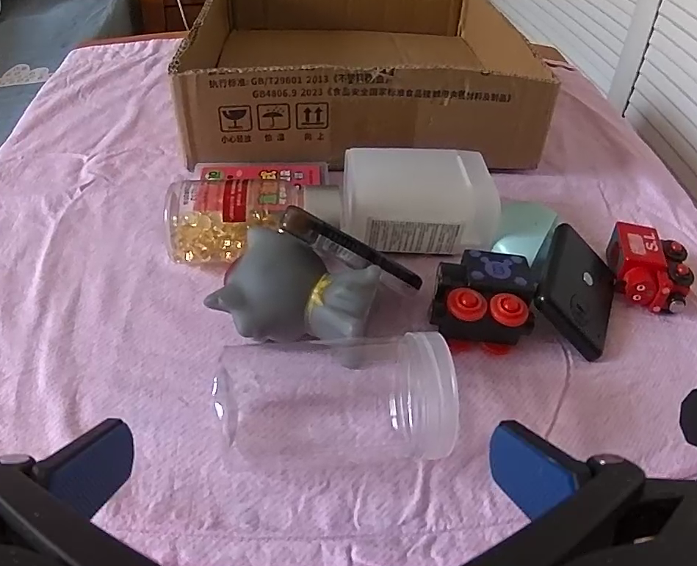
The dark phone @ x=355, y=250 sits 24 cm from the camera.
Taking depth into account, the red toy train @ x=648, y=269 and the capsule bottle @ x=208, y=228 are 25 cm apart.
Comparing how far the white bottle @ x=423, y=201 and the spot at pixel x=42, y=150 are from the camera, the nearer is the white bottle @ x=423, y=201.
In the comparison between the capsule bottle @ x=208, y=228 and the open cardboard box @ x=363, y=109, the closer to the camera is the capsule bottle.
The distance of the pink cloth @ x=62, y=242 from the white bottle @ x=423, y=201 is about 22 cm.
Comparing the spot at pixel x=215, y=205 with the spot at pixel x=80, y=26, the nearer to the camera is the spot at pixel x=215, y=205.
